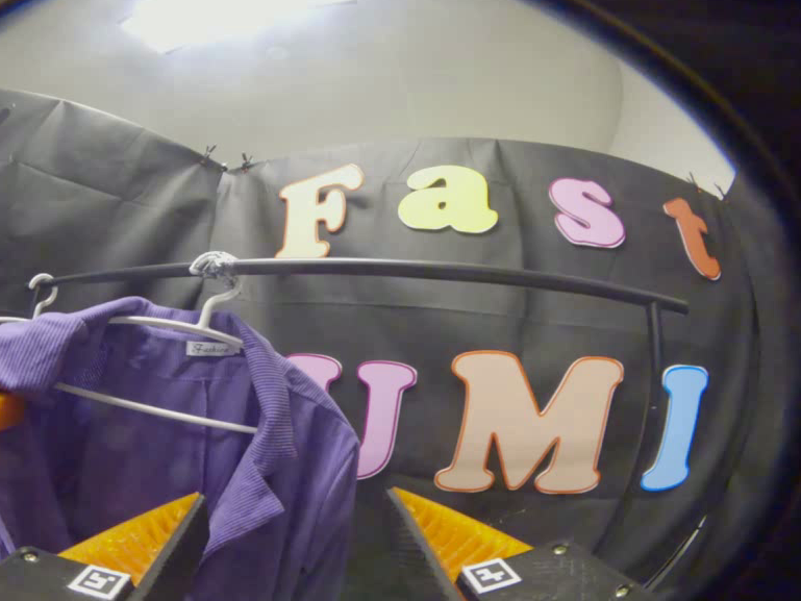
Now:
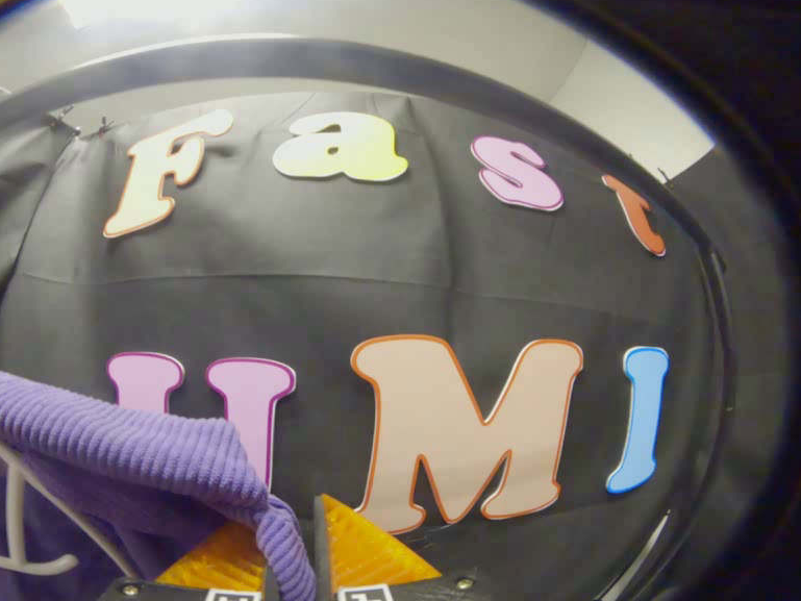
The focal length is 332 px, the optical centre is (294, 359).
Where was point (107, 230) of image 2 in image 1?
[276, 262]
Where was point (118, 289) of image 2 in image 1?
[292, 309]
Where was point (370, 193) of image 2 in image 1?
[470, 242]
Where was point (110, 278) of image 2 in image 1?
[282, 299]
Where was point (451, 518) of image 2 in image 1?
[512, 485]
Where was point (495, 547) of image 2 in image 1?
[548, 518]
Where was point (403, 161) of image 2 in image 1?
[494, 214]
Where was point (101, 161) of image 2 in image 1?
[253, 197]
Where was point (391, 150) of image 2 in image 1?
[485, 204]
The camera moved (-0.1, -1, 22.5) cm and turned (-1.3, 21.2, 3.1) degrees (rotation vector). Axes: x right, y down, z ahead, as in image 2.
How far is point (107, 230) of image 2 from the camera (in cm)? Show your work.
Same point in image 1: (276, 262)
Lens distortion: too large to triangulate
Estimated depth: about 51.7 cm
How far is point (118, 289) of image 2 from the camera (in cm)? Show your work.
Same point in image 1: (292, 309)
Lens distortion: too large to triangulate
Estimated depth: about 46.7 cm
